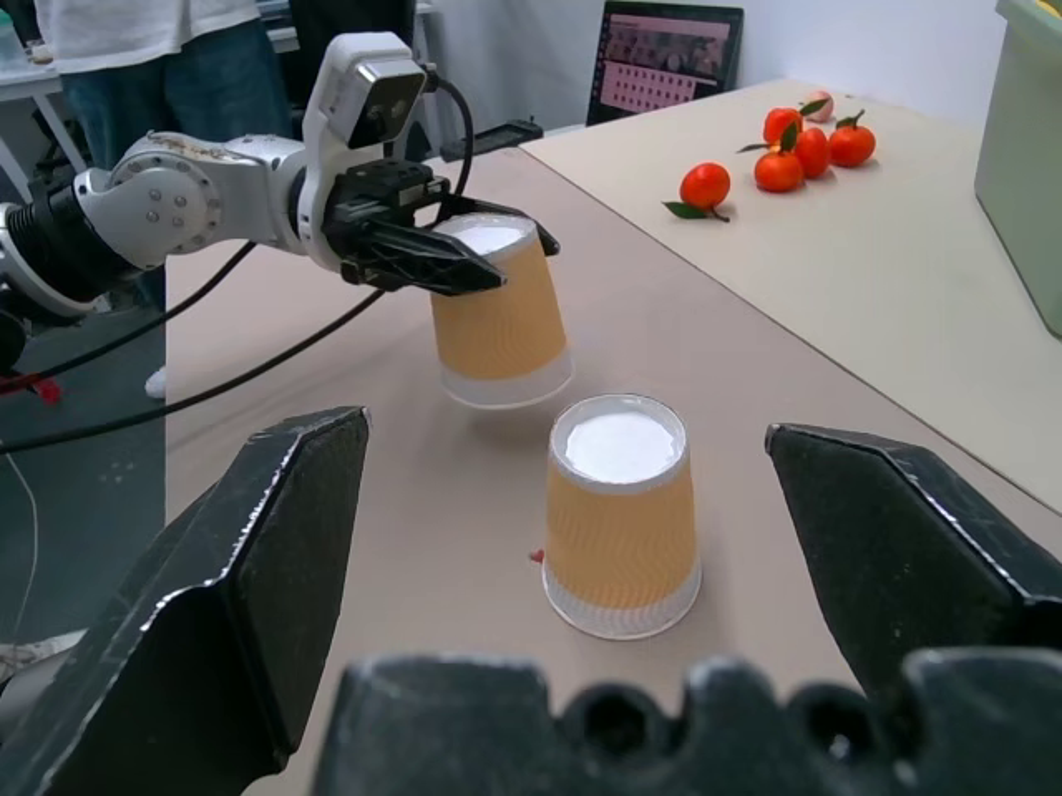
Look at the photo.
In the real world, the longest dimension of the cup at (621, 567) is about 101 mm.
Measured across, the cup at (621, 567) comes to 58 mm.
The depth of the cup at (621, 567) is 255 mm.
